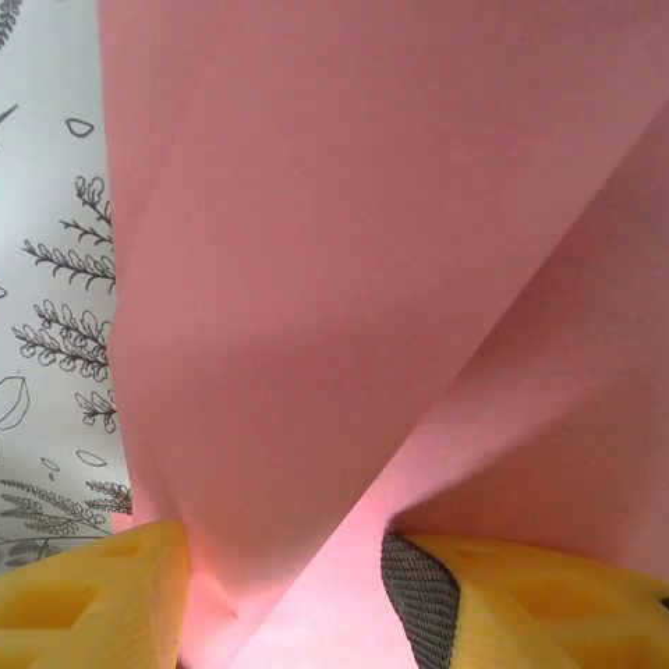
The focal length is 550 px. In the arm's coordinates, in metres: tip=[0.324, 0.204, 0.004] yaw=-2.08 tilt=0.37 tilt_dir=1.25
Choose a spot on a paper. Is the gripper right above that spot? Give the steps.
Paper: at (367, 177)
Going straight down, the gripper lands at: (305, 541)
Offset right in the image ≈ 0.009 m
Offset up in the image ≈ 0.062 m
Image right, in the arm's axes = (cos(yaw), sin(yaw)) = (cos(-2.08), sin(-2.08)) = (-0.487, -0.873)
Image up, in the arm's axes = (-sin(yaw), cos(yaw)) = (0.873, -0.487)
Move = offset right × image right + offset up × image up = 0.009 × (-0.487, -0.873) + 0.062 × (0.873, -0.487) = (0.050, -0.038) m
New position = tip + move = (0.324, 0.204) + (0.050, -0.038) = (0.374, 0.166) m
Distance to move = √(0.050² + (-0.038)²) = 0.063 m
Lined up (within 0.02 m)? 0.063 ≥ 0.02, so no
